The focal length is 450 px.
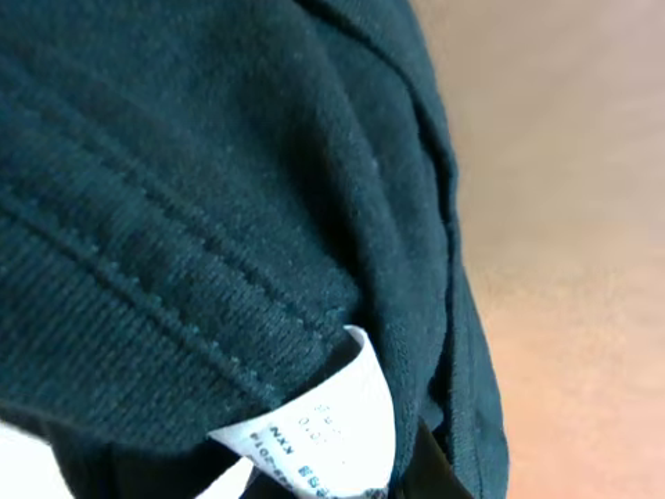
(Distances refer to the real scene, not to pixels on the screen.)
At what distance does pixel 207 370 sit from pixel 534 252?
0.598 ft

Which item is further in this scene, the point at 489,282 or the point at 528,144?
the point at 489,282

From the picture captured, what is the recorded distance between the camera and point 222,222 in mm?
64

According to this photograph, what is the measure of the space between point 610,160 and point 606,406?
0.518 feet

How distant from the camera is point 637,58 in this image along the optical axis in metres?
0.137

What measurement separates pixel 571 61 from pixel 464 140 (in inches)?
1.97

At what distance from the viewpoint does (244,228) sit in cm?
6.6

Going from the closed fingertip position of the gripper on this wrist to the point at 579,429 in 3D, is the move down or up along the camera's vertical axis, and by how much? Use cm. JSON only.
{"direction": "down", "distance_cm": 7.8}

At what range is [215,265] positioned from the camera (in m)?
0.061

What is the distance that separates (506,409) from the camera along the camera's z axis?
29.6cm

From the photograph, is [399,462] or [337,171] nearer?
[399,462]

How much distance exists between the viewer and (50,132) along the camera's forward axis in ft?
0.186

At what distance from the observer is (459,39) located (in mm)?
162

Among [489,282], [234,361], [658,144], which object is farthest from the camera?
[489,282]

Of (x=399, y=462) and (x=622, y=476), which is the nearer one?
(x=399, y=462)

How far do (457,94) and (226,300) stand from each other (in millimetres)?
147

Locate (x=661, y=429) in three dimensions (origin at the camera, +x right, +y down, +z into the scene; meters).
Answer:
(0.183, 0.100, 0.236)

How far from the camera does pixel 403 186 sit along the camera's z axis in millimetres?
133

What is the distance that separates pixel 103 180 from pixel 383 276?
0.156 feet

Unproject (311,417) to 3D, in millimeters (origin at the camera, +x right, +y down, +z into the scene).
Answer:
(-3, 23, 62)

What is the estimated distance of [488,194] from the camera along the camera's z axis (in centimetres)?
19.7

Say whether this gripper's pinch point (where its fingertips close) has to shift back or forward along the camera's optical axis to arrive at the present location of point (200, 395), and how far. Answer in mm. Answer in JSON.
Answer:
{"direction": "back", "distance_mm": 34}

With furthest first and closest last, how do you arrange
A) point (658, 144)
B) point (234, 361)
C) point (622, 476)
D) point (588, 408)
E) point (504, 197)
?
1. point (622, 476)
2. point (588, 408)
3. point (504, 197)
4. point (658, 144)
5. point (234, 361)

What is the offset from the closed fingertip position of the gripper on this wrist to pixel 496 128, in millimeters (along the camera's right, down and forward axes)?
(60, -82, 81)

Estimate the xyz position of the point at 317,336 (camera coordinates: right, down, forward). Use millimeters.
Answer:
(-2, 13, 66)

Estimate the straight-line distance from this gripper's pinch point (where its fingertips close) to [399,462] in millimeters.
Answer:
26
